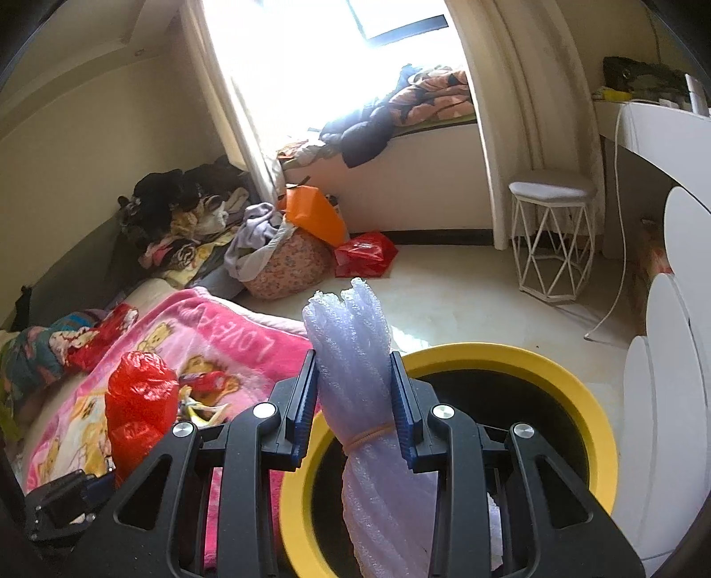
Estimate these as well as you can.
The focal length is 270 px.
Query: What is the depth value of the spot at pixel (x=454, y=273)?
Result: Approximately 1.24 m.
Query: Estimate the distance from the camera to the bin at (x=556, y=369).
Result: 0.18 m.
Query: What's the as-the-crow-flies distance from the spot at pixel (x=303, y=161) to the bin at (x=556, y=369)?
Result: About 1.77 m.
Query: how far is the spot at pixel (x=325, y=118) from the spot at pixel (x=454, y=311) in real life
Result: Around 1.69 m, point to point.
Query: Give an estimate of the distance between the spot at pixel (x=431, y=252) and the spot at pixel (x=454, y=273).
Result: Straight line: 0.27 m.
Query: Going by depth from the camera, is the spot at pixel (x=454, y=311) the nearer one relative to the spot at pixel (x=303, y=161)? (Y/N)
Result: Y
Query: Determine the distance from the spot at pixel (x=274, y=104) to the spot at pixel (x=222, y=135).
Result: Around 0.50 m.
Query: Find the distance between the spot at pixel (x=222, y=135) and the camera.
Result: About 1.59 m from the camera.
